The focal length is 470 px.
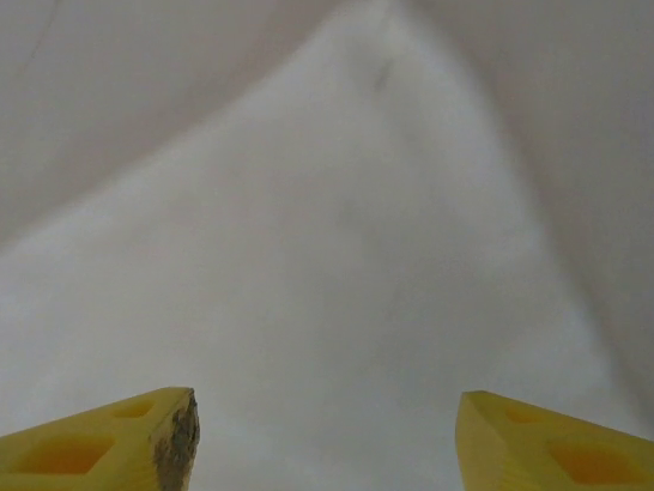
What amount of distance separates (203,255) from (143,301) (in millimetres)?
31

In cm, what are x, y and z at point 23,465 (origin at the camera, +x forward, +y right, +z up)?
(6.4, -4.2, -3.1)

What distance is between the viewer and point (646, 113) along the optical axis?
14.2cm

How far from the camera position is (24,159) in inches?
7.33

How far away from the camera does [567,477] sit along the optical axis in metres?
0.062

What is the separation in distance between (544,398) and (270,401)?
0.093m

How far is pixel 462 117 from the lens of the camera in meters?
0.153

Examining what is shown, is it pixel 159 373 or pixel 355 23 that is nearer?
pixel 355 23

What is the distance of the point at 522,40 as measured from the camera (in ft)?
0.486

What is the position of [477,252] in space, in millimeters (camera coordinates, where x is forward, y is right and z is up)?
(154, 49, -2)

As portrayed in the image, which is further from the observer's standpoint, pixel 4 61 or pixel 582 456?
pixel 4 61

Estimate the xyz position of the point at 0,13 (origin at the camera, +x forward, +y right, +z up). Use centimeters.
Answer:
(18.5, -13.1, 9.3)

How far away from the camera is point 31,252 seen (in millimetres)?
188

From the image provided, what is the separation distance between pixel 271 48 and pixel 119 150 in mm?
69

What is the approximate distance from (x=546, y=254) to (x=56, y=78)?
191mm

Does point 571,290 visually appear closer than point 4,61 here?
Yes

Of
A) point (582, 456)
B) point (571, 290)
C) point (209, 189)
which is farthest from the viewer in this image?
point (209, 189)

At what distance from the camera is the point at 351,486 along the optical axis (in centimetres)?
16.6

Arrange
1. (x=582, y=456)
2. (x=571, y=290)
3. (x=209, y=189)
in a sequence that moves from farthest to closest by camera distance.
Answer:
(x=209, y=189) → (x=571, y=290) → (x=582, y=456)

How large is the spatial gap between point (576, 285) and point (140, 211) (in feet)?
0.506

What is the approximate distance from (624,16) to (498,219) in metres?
0.071

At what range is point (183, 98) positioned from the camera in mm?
172

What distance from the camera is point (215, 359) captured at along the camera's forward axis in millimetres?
174
